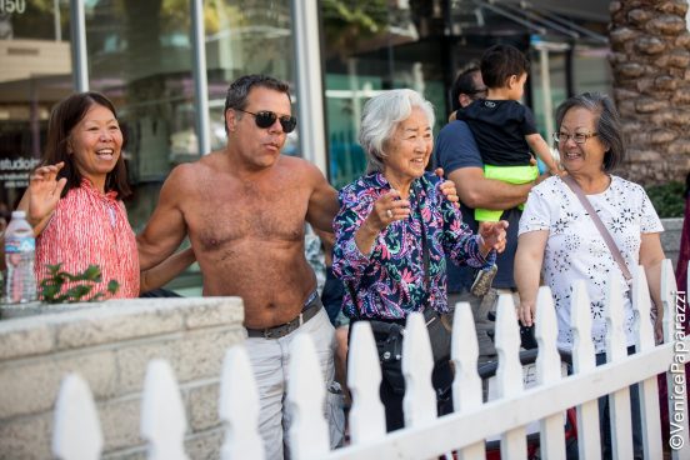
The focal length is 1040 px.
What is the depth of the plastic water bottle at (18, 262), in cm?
309.0
